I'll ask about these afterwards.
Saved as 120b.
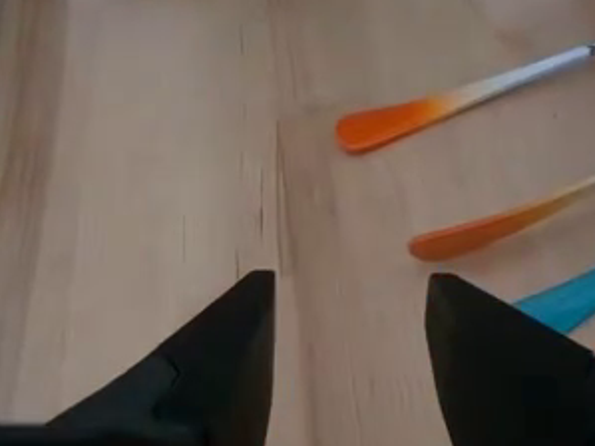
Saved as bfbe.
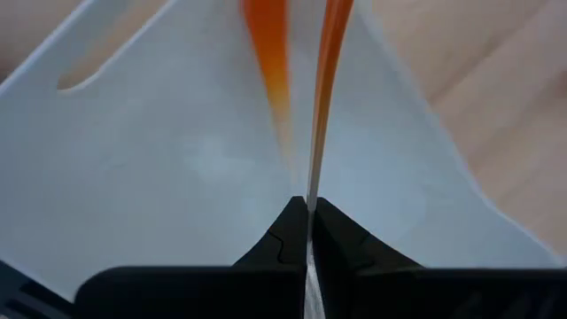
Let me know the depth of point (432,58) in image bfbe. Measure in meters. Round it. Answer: 0.17
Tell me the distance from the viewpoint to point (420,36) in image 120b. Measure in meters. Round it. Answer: 0.26
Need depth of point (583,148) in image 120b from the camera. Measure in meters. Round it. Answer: 0.22
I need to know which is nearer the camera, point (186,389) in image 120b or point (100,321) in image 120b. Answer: point (186,389) in image 120b
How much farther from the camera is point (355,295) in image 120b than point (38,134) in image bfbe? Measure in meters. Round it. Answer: 0.07
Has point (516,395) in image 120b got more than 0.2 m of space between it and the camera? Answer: nope
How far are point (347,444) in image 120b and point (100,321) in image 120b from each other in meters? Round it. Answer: 0.11
